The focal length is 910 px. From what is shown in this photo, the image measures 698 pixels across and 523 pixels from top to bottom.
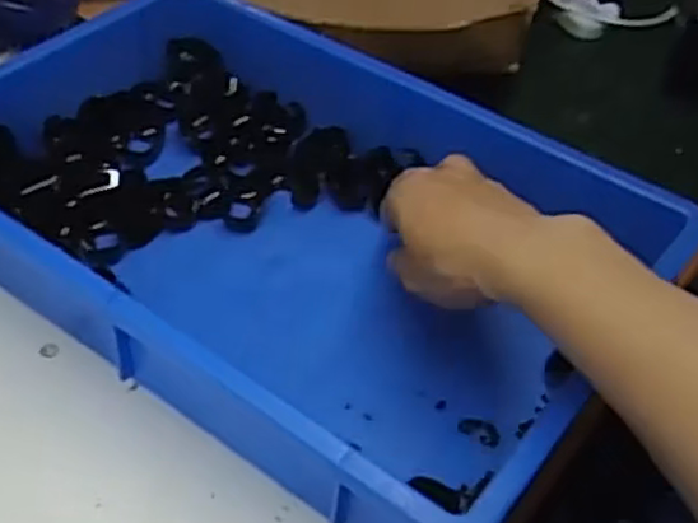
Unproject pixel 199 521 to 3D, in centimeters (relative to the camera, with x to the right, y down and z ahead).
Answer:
(-7.7, 13.4, 45.5)

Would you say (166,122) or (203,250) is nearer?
(203,250)

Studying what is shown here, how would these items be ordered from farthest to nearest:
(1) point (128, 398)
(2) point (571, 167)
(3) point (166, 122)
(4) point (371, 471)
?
1. (3) point (166, 122)
2. (2) point (571, 167)
3. (1) point (128, 398)
4. (4) point (371, 471)

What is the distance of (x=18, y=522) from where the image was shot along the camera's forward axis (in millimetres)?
446

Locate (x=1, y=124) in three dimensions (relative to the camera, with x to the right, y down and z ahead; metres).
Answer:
(-0.232, -0.091, 0.600)

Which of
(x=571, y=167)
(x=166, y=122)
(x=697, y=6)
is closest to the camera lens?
(x=571, y=167)

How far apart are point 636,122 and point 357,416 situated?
0.438m

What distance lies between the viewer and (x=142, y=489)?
0.467 metres

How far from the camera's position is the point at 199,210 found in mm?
621

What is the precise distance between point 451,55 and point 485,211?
29.4 cm

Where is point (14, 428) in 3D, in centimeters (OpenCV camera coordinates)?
(-18.4, 9.2, 48.6)

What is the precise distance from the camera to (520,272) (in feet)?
1.415

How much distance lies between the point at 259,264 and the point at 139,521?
0.200 metres

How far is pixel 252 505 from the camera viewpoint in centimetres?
46.5

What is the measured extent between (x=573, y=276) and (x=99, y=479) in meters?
0.263

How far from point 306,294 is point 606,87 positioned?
1.369ft

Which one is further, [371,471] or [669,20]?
[669,20]

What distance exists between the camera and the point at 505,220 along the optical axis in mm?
453

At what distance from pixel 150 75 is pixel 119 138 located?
0.075 metres

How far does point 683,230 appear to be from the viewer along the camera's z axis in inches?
21.50

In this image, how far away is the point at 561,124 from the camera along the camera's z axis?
79.8 centimetres

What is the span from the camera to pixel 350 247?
0.613 m

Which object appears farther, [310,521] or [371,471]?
[310,521]
